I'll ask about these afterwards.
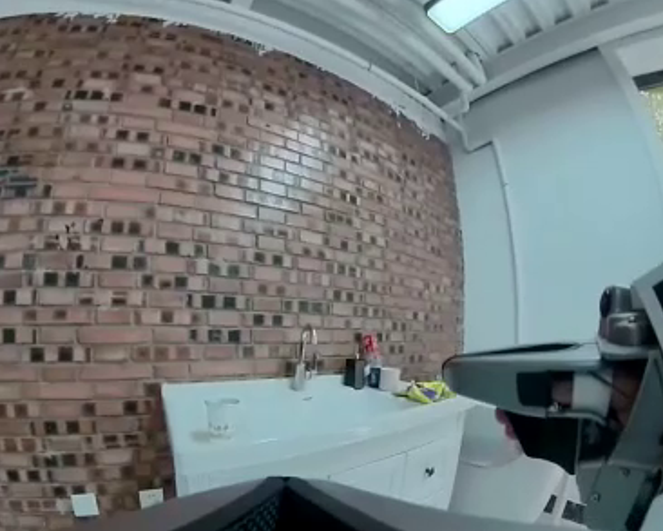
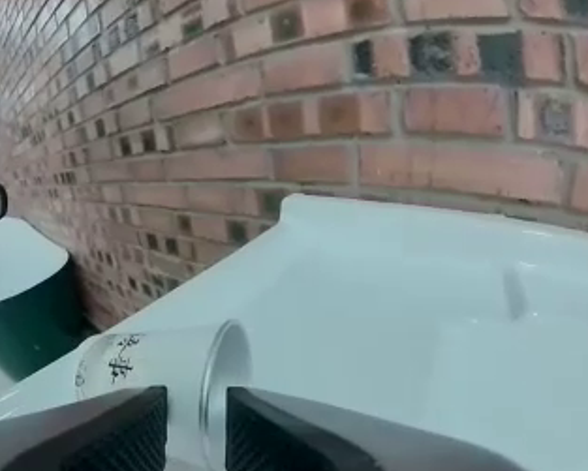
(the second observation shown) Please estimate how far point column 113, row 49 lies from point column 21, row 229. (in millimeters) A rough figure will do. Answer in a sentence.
Between point column 113, row 49 and point column 21, row 229, the distance is 1489 millimeters.
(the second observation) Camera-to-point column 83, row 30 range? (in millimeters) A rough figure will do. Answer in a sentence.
Relative to the camera, point column 83, row 30 sits at a depth of 480 millimeters.
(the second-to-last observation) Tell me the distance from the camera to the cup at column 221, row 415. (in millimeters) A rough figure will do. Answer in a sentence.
From the lens, the cup at column 221, row 415 is about 454 millimeters away.
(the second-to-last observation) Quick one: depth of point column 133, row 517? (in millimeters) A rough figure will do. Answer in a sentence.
The range from the camera to point column 133, row 517 is 41 millimeters.
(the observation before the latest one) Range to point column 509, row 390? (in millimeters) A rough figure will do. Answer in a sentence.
Along the camera's viewing axis, point column 509, row 390 is 140 millimeters out.
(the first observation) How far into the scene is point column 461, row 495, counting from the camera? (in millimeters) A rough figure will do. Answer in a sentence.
Point column 461, row 495 lies at roughly 1043 millimeters from the camera.
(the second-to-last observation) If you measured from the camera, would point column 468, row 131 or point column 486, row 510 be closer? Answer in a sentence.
Between point column 468, row 131 and point column 486, row 510, the lens is nearest to point column 486, row 510.
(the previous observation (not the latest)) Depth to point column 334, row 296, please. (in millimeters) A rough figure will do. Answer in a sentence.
The camera is separated from point column 334, row 296 by 1232 millimeters.
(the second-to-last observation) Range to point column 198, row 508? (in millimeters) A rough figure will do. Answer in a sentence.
Point column 198, row 508 has a depth from the camera of 53 millimeters.
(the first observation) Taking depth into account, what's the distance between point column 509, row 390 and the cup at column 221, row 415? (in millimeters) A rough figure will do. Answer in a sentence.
The distance of point column 509, row 390 from the cup at column 221, row 415 is about 504 millimeters.
